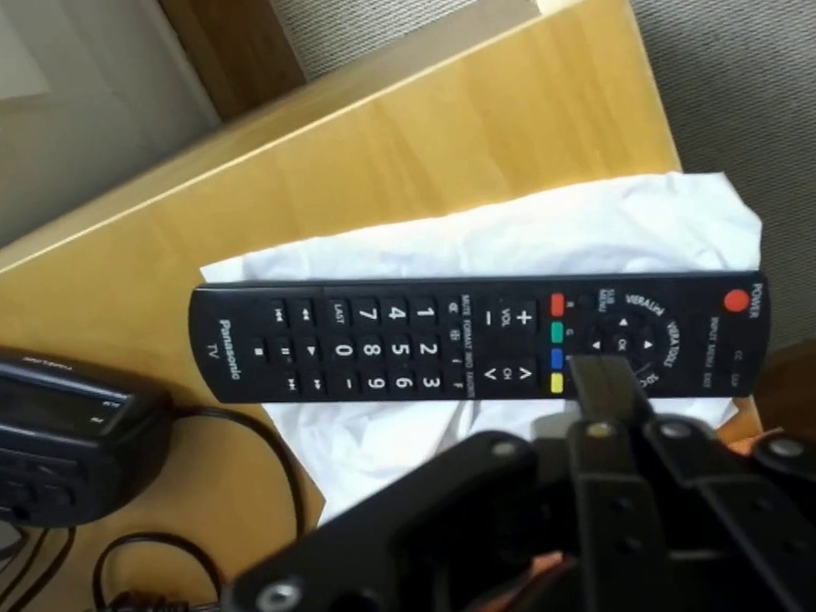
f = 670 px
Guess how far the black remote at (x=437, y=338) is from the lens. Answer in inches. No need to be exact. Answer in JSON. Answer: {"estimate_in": 10}
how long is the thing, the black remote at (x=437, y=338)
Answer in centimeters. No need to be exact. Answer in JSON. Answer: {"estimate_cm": 21}
